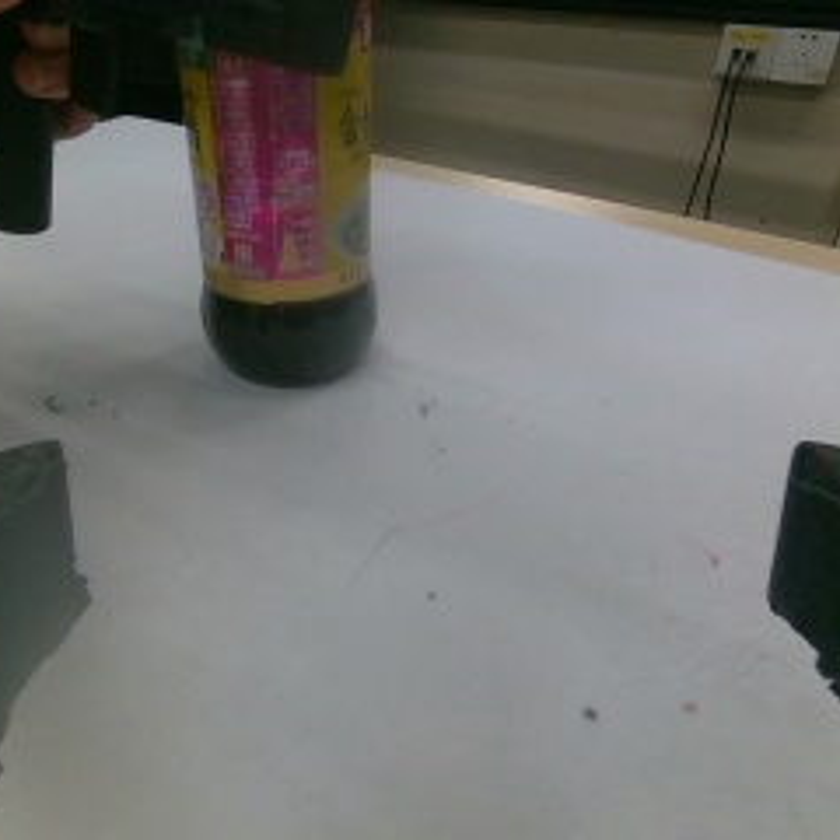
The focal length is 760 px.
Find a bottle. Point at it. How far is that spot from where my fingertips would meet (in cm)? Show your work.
Where the fingertips would meet: at (412, 463), depth ≈ 11.2 cm
Bottle: at (274, 117), depth ≈ 22.3 cm
Ahead = object depth − fingertip depth = 22.3 − 11.2 = 11.1 cm
Right of the fingertips ≈ -3.2 cm
Down from the fingertips ≈ -9.5 cm
Distance = √(ahead² + right² + down²) = √(11.1² + (-3.2)² + (-9.5)²) = 15.0 cm
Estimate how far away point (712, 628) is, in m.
0.184
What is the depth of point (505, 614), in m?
0.188
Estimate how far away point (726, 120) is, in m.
1.328
